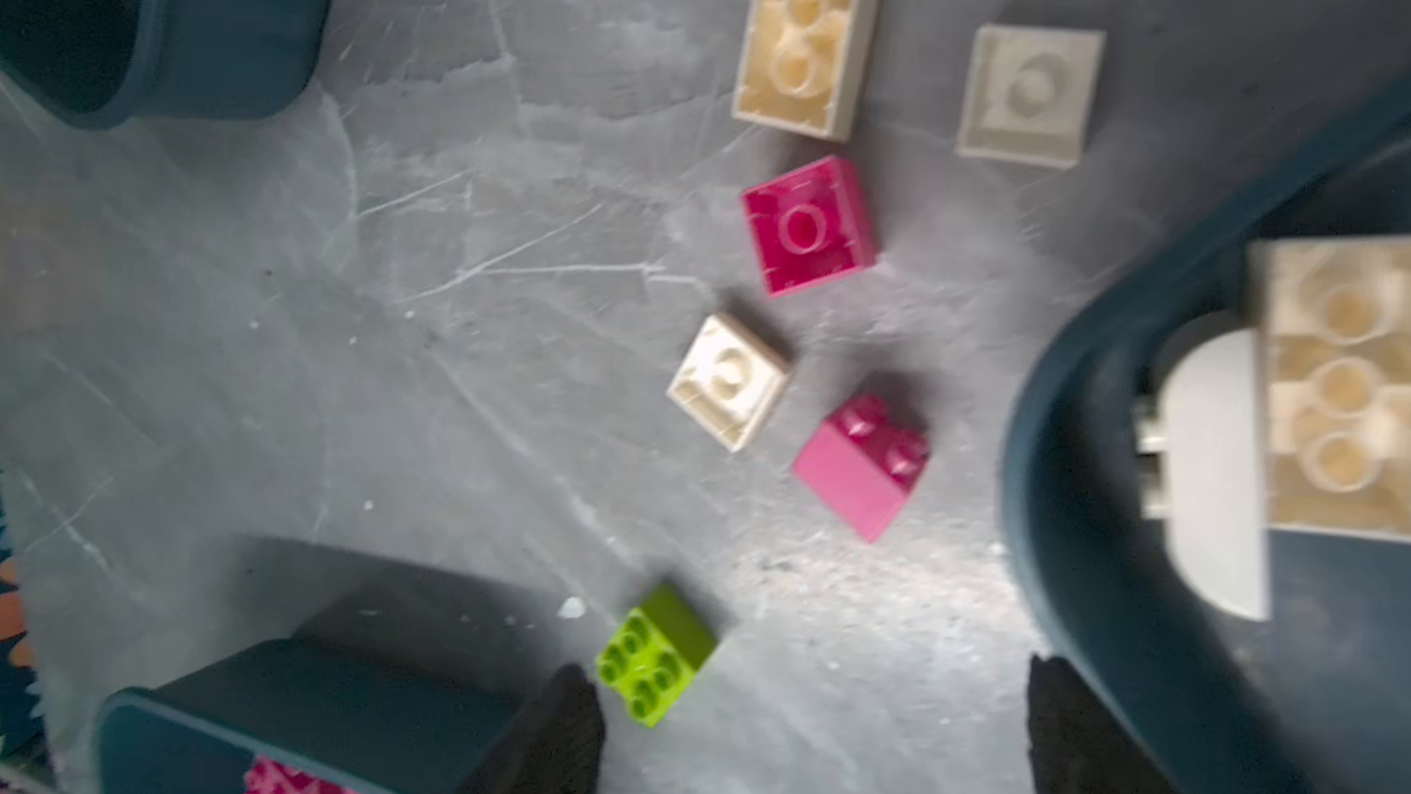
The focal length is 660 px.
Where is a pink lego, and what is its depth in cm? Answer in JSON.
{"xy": [810, 226], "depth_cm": 20.1}
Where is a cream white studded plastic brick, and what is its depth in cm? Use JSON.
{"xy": [732, 377], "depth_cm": 22.6}
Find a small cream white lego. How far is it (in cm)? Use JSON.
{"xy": [1033, 66], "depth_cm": 17.7}
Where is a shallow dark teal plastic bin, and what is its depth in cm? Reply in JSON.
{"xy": [176, 26], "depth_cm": 23.2}
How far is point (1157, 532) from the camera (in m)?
0.186
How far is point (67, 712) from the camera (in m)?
0.446
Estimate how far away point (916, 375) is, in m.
0.211
